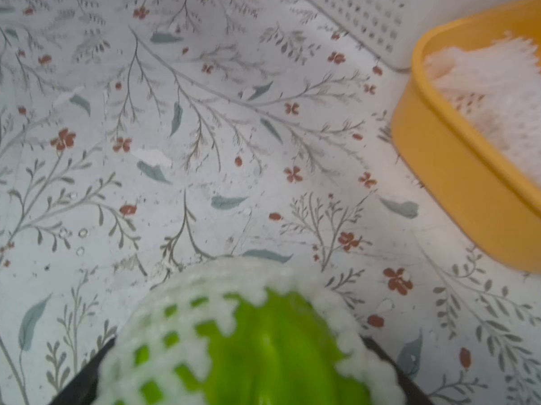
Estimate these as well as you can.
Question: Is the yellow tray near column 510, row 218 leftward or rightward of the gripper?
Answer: The side of the gripper that the yellow tray near column 510, row 218 is on is the right.

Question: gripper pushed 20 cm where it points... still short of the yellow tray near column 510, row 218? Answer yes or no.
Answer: No

